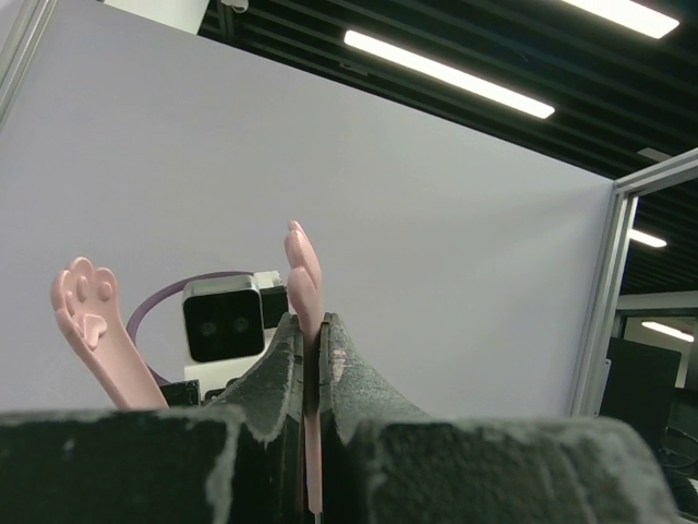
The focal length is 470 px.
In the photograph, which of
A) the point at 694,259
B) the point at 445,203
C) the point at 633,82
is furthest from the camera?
the point at 694,259

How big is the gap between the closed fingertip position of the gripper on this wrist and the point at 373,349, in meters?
0.613

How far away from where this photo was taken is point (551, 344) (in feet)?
2.644

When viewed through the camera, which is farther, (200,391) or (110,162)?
(110,162)

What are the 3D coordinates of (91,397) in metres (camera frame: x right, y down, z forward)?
(-0.377, 0.198, 0.661)

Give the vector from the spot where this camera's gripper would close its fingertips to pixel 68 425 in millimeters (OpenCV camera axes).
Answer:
(-9, -7, -116)

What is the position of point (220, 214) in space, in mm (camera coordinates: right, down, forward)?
(-201, -74, 726)

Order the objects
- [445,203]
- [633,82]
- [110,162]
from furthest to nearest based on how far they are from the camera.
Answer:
1. [633,82]
2. [445,203]
3. [110,162]

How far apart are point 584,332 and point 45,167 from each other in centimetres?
90.4

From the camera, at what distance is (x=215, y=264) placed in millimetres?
716

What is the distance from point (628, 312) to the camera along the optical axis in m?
4.506

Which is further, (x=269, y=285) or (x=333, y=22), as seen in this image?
(x=333, y=22)

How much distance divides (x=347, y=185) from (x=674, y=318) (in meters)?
4.613

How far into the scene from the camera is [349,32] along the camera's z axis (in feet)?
7.722

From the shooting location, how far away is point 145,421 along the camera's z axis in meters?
0.033

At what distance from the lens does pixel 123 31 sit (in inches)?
28.68

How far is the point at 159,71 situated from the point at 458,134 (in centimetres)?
50.3

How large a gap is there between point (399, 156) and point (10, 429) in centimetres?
79.0

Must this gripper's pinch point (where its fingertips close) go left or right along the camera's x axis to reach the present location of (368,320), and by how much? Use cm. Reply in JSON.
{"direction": "right", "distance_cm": 4.0}

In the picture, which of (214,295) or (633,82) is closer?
(214,295)

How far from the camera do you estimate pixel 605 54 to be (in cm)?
210.8

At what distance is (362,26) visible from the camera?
2.357m

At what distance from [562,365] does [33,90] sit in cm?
95.5

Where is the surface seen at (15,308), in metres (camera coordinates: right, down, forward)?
(-0.487, 0.068, 0.653)

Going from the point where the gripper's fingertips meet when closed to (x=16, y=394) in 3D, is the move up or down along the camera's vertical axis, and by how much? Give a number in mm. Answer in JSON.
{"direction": "down", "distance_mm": 171}

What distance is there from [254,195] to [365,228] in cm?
18.5

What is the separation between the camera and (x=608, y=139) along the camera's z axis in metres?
2.579
